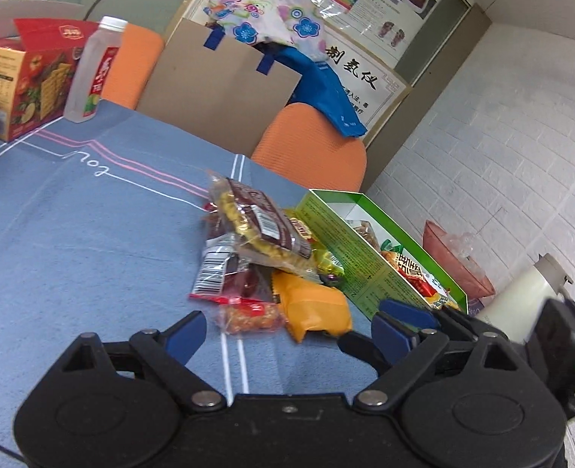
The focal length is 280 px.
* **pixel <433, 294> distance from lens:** 31.5 cm
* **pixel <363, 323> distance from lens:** 30.4 cm
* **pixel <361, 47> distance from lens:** 88.3 cm
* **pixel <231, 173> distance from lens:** 42.8 cm
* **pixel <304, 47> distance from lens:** 76.6 cm
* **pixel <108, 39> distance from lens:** 24.5 cm
